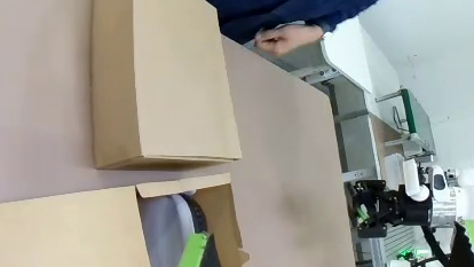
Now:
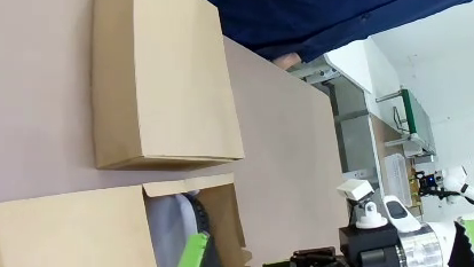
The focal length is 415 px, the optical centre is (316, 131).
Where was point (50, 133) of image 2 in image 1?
[49, 133]
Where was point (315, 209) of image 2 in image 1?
[314, 209]
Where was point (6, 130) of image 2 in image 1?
[4, 130]
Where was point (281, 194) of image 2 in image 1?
[280, 194]
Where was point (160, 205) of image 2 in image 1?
[156, 206]
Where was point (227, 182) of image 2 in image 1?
[223, 183]
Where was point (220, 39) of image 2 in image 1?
[219, 40]
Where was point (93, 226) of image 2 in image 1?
[91, 226]
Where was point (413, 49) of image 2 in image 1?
[413, 49]
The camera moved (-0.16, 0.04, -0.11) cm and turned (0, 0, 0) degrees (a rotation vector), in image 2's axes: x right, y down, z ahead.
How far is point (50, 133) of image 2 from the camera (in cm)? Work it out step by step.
Same point in image 1: (49, 133)
Lens distortion: too large to triangulate
Estimated depth ~ 40.0 cm
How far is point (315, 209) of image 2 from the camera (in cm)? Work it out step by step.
Same point in image 1: (314, 209)
Lens distortion: small
Corrected for the turn = (314, 209) rotated by (0, 0, 0) degrees = (314, 209)
Shift in x = 314 - 315 = -1 px, too small to triangulate
Estimated depth ~ 100.3 cm
